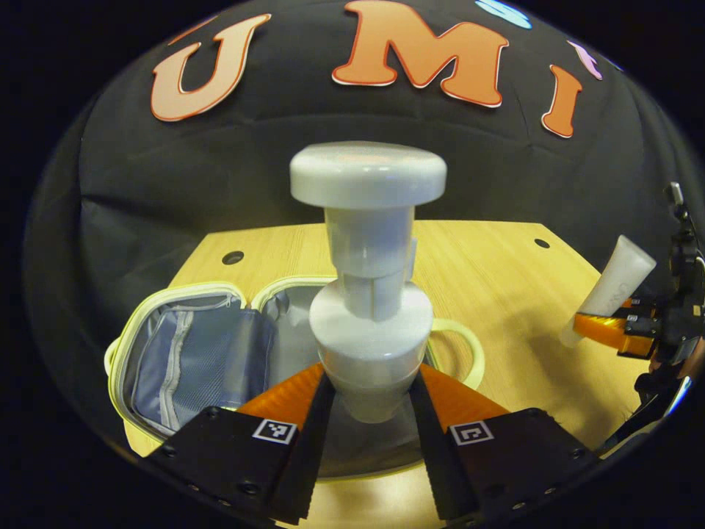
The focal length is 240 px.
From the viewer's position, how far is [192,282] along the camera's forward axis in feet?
1.44

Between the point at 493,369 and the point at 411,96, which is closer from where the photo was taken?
the point at 493,369

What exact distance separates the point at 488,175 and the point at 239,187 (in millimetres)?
630

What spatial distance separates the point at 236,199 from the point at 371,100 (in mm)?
397

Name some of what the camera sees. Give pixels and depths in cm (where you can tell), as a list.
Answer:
- small pale-green suitcase (147, 331)
- white pump bottle (370, 294): 7.5 cm

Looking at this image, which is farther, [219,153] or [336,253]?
[219,153]

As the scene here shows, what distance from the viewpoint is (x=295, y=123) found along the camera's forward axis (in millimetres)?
381

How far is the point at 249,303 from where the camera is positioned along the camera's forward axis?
307mm

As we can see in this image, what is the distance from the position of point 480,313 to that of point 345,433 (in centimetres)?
29.9

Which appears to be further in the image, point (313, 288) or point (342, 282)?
point (313, 288)

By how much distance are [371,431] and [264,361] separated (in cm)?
16.4

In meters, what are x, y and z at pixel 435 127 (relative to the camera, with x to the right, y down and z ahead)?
(0.173, -0.343, 0.408)

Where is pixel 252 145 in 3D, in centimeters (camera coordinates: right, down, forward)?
(-21.5, -28.2, 40.5)

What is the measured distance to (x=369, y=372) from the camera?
0.270 feet

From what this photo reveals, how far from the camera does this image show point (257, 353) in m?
0.25

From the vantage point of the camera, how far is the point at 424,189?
5.2cm

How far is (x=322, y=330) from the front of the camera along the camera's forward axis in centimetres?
8.5

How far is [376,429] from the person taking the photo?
192 millimetres
